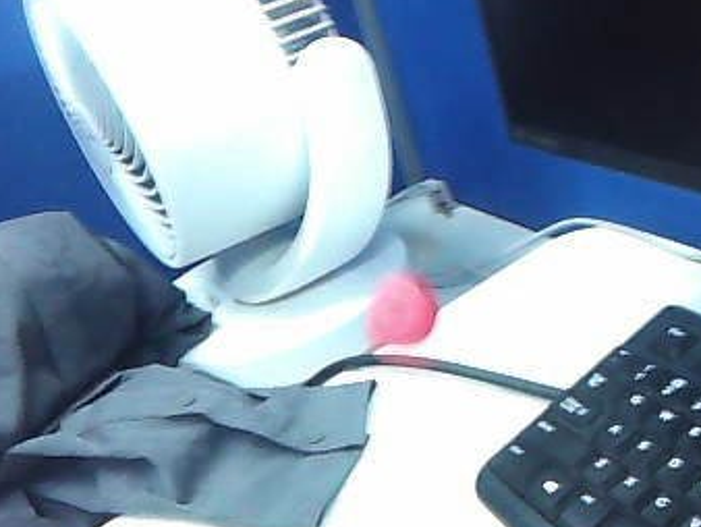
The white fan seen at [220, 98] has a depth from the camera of 55.8 cm.
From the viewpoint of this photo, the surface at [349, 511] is 47.2 cm away.
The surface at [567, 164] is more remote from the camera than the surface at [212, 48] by 10.5 cm.
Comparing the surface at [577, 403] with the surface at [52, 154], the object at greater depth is the surface at [52, 154].
